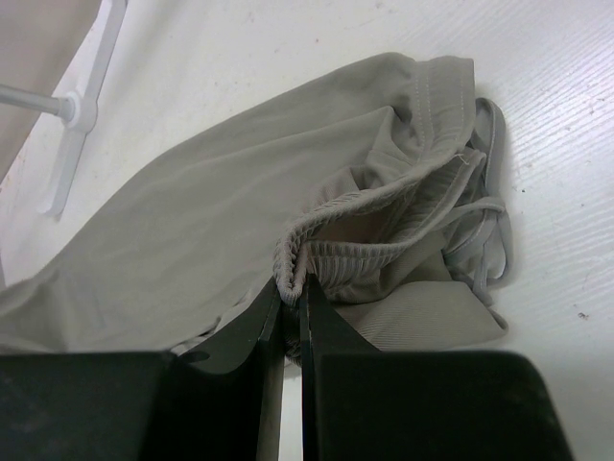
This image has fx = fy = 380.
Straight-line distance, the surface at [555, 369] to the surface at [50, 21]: 76.4 centimetres.
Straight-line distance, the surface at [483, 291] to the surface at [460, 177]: 7.5 centimetres.
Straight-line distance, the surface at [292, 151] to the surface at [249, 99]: 9.2 centimetres.
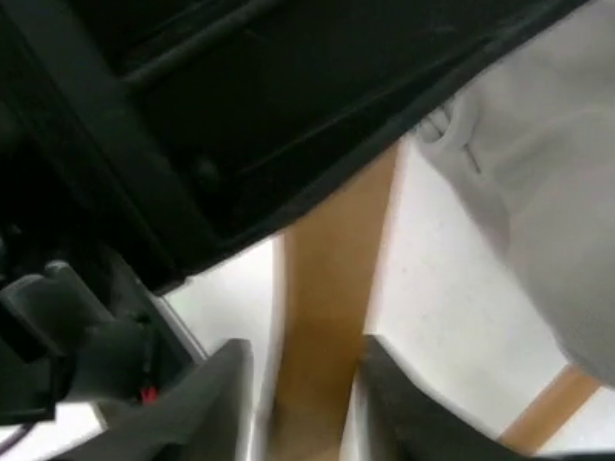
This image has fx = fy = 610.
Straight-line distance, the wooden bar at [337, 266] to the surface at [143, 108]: 5.5 centimetres.
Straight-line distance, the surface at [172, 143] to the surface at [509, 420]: 21.1 centimetres.
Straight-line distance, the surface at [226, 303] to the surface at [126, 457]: 31.1 centimetres.
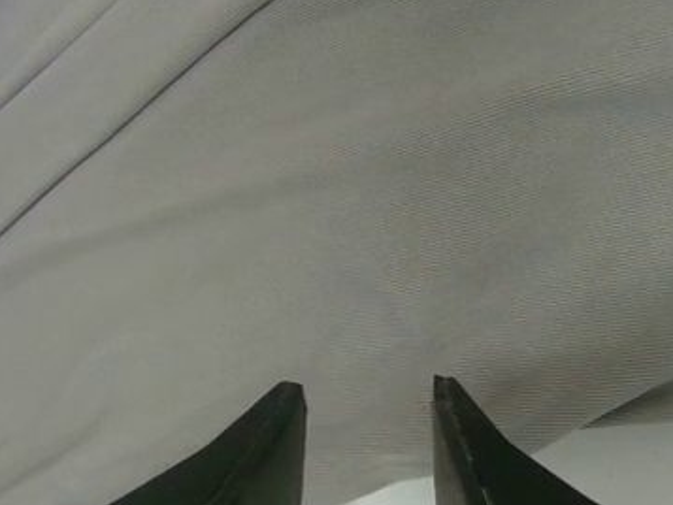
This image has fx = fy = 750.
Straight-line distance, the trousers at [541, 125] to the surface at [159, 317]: 16.5 centimetres.
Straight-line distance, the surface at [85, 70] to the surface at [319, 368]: 13.8 centimetres.
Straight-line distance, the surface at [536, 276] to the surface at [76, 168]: 18.3 centimetres.
